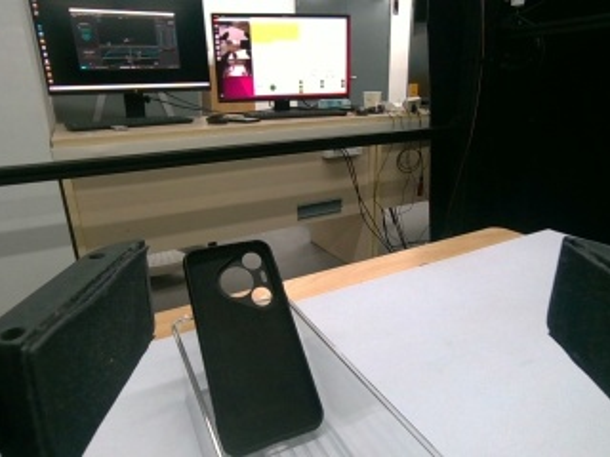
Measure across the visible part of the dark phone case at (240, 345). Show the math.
Actual size ~ 7.6 cm
Edges: (202, 357), (295, 330)
Size in pixels = sqrt((295 - 202)**2 + (357 - 330)**2) = 97 px
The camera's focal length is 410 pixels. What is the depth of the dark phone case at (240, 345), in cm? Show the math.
Distance from the camera = focal length * actual size / size in pixels = 410 * 7.6 / 97 = 32.1 cm
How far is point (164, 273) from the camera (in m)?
1.92
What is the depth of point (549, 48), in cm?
139.9
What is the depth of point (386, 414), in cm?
24.4
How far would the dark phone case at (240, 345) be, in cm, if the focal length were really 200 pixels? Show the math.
Distance from the camera = focal length * actual size / size in pixels = 200 * 7.6 / 97 = 15.7 cm
